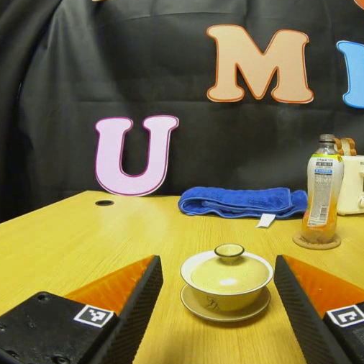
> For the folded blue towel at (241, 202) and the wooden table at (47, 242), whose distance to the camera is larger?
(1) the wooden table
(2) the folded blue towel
(2)
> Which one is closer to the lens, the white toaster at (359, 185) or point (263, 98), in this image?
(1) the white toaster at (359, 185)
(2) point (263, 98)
(1)
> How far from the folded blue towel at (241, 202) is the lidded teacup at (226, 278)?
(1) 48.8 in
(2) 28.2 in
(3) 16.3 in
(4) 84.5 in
(3)
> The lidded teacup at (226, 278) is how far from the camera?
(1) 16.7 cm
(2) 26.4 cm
(1)
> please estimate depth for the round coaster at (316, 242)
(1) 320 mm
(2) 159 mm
(1)
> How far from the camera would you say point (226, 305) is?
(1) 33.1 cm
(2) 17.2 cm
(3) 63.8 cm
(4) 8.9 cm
(2)
